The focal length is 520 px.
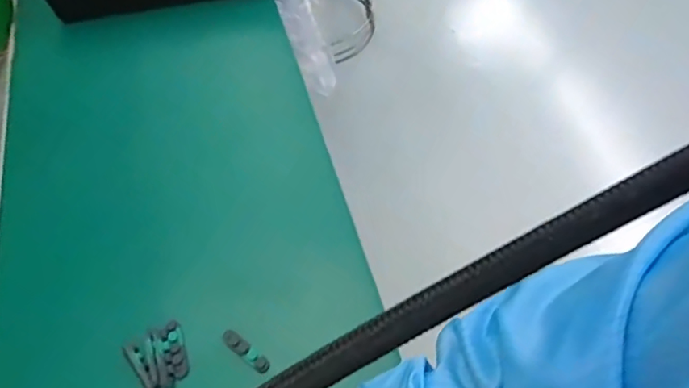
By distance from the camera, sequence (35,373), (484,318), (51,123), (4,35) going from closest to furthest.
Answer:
(484,318)
(35,373)
(51,123)
(4,35)

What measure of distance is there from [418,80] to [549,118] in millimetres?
514

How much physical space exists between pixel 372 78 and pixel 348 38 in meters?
0.147

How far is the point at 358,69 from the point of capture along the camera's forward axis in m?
1.627

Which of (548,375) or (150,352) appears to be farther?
(150,352)

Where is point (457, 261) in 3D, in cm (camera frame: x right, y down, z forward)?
(39.9, 23.4, 180.3)

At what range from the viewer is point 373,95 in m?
1.659

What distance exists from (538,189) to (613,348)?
1.664 m

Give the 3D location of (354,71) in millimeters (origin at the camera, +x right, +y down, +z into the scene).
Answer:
(35, -389, 1625)

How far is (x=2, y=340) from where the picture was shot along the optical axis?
43.3 centimetres

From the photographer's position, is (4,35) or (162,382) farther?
(4,35)

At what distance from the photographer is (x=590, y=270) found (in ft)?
0.979

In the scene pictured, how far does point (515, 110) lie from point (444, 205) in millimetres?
403

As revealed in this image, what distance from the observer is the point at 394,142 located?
5.647ft

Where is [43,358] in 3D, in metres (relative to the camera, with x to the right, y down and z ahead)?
(-0.244, 0.133, 0.447)

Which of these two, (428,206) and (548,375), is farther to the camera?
(428,206)

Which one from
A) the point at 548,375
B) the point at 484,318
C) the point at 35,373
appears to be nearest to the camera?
the point at 548,375

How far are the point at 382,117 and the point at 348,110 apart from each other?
11.5 centimetres

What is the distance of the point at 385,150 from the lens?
172.8 centimetres

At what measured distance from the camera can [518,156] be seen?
175.0cm

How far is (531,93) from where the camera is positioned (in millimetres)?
1791

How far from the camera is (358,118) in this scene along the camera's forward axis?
1.679 metres

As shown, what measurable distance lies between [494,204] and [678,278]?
5.330 ft
